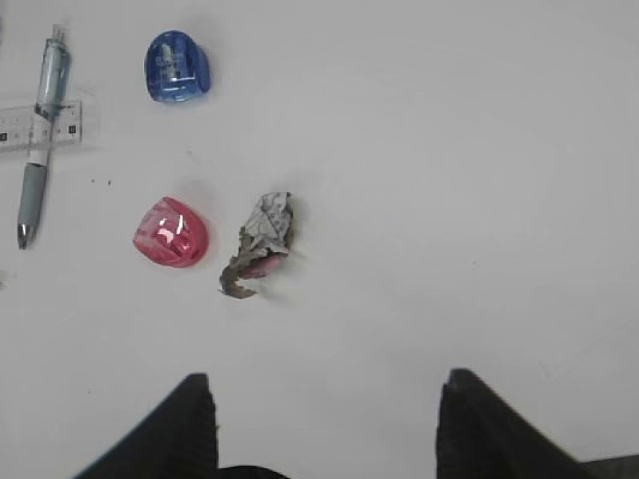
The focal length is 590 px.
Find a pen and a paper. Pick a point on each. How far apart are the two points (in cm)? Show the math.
Pen: pixel (53, 78), depth ≈ 38.6 cm
Paper: pixel (263, 237), depth ≈ 34.0 cm
Offset across the image ≈ 17.6 cm
Depth offset = 38.6 - 34.0 = 4.6 cm
Straight-line distance = √(offset across the image² + depth offset²) = √(17.6² + 4.6²) = 18.2 cm
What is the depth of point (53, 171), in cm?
38.9
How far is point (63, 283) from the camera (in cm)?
38.1
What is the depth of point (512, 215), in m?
0.330
